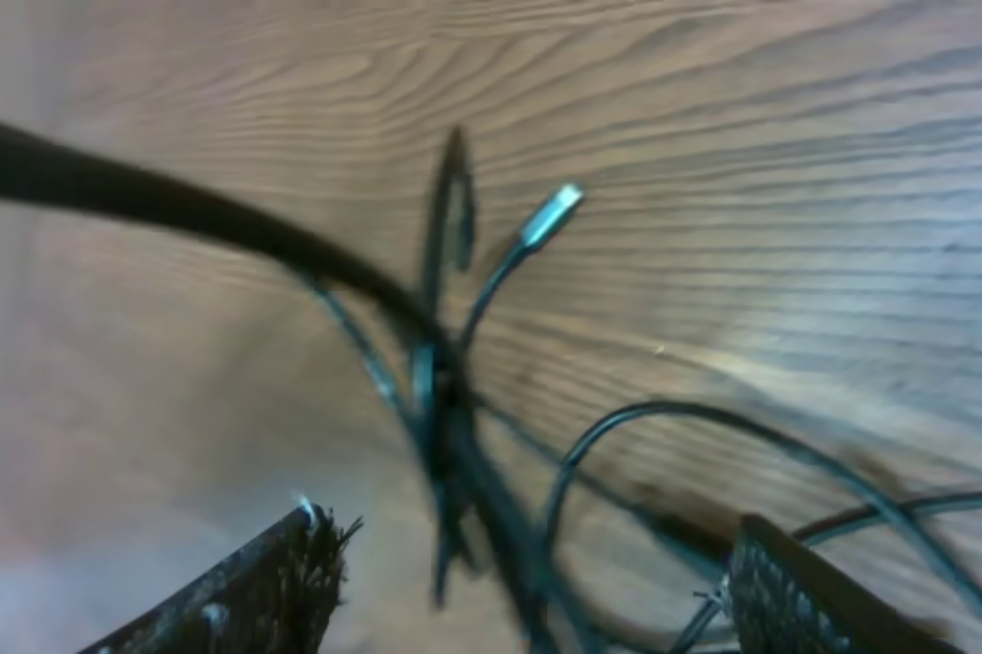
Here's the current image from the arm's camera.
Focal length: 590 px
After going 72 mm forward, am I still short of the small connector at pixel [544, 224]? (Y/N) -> Y
